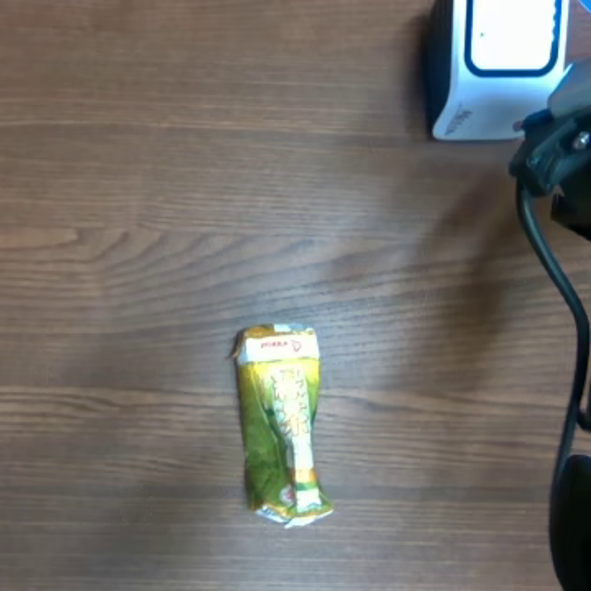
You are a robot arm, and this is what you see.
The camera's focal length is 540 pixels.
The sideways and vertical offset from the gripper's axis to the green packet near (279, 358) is 10 mm to the right and 129 mm down.
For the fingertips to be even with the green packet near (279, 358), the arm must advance 244 mm.
